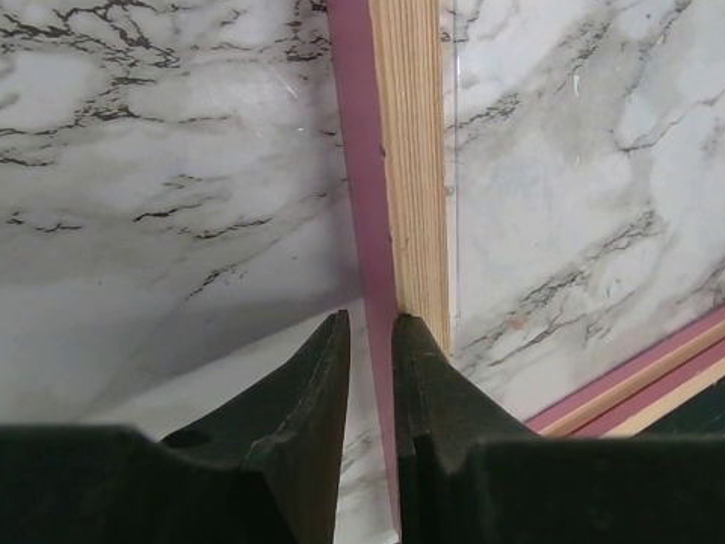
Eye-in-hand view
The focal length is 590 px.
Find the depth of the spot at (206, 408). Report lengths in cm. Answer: 15.7
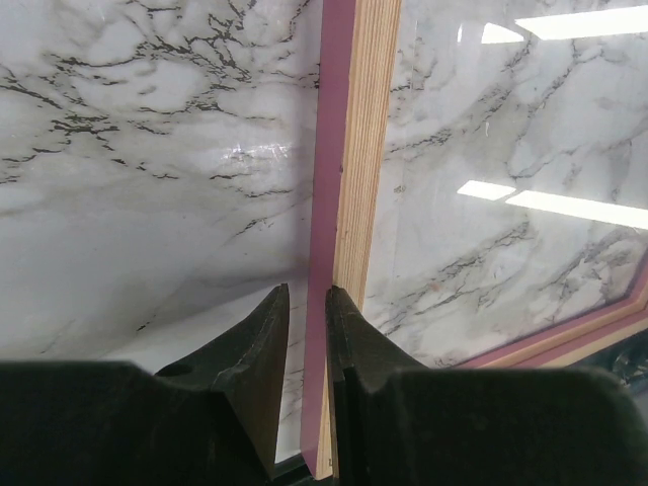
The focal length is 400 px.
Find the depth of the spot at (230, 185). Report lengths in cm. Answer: 13.3
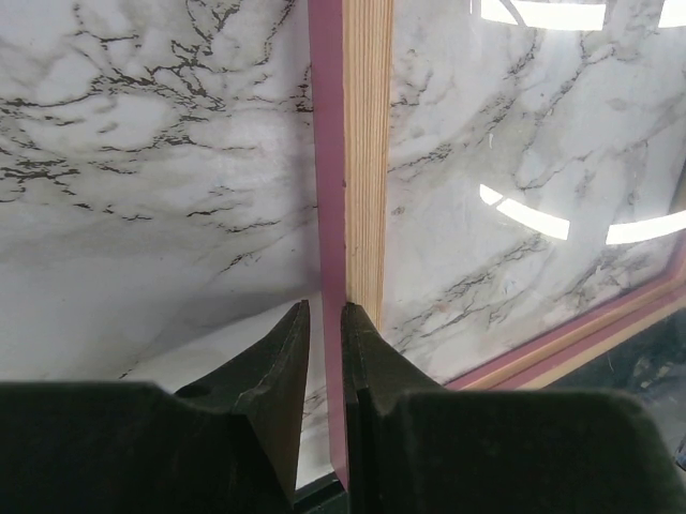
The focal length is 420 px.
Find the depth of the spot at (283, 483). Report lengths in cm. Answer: 7.9
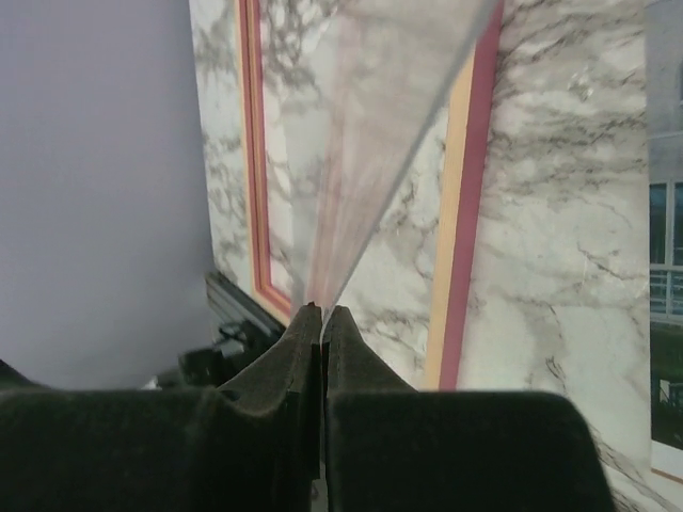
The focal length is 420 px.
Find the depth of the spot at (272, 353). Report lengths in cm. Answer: 9.7
